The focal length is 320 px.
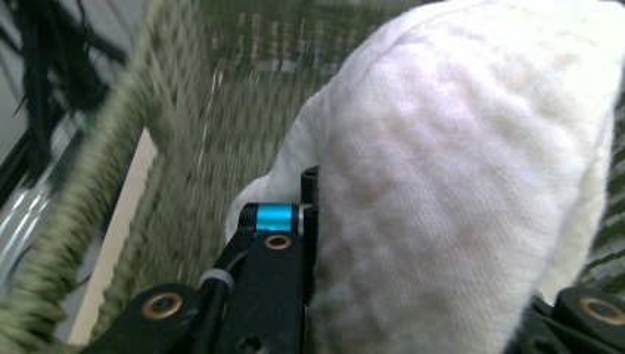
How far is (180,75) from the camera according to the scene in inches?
6.65

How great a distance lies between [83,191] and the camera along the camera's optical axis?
85mm

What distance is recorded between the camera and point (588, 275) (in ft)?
0.641

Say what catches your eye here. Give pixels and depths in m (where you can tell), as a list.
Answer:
- green basket [214,111]: 0.253 m
- white cloth [456,170]

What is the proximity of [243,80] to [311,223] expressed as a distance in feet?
0.711

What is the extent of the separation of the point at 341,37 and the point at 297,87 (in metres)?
0.054

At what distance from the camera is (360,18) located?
0.247m

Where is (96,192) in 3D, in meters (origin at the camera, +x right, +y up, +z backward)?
(-0.060, -0.005, -0.088)

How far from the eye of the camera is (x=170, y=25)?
0.483 feet

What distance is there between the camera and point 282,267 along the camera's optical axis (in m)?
0.067

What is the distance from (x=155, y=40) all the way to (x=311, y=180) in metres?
0.088

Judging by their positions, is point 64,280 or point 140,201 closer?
point 64,280

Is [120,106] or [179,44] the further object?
[179,44]

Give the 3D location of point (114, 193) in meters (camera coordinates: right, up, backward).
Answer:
(-0.062, -0.006, -0.100)

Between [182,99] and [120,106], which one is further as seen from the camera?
[182,99]

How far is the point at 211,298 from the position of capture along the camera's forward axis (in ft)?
0.212

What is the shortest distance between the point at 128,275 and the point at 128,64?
0.076 metres

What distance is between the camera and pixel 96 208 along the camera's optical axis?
88 mm
